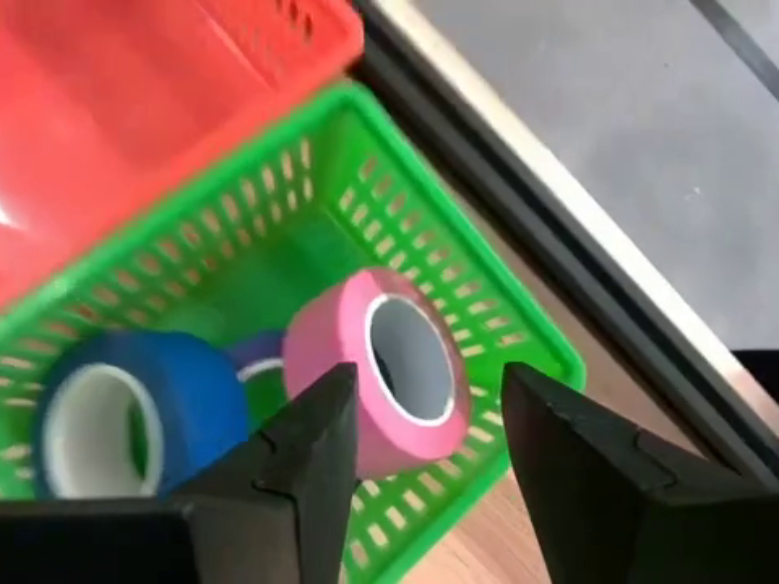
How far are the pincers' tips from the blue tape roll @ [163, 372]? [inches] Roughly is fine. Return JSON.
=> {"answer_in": 3}
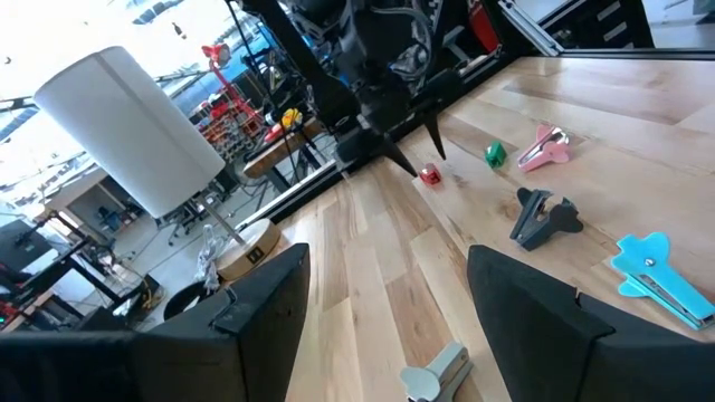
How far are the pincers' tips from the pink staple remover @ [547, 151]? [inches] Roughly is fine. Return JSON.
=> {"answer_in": 13}
